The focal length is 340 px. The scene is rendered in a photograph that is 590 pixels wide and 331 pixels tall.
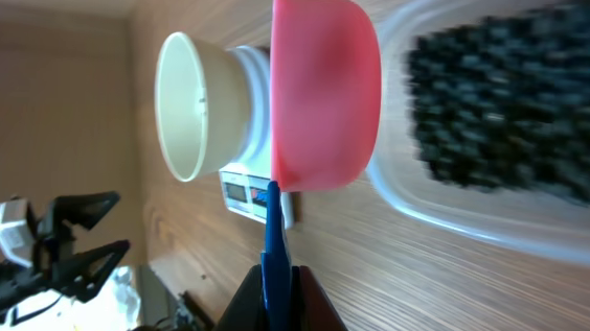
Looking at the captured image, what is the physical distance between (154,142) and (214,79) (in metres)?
0.63

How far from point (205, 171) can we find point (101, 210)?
0.22 m

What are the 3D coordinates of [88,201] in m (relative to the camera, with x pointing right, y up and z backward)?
(-0.286, -0.049, -0.457)

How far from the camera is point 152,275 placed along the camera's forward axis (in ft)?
6.82

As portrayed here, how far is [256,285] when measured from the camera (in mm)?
79

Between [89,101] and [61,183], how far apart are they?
0.826 ft

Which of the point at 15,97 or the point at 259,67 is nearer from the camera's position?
the point at 259,67

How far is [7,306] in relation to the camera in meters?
0.39

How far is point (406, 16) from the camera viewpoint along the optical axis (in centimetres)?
17.5

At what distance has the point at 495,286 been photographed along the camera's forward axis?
227 mm

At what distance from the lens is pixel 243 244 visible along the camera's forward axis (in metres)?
0.52

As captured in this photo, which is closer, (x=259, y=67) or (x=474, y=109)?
(x=474, y=109)

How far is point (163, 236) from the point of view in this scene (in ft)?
2.97

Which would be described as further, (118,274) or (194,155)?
(118,274)

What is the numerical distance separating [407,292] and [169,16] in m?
0.66

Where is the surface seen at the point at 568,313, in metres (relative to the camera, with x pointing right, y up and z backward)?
(0.154, -0.084, -0.197)

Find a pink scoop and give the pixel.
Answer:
(324,90)

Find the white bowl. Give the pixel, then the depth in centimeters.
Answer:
(187, 107), 45.9 centimeters

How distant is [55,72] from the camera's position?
0.92 meters
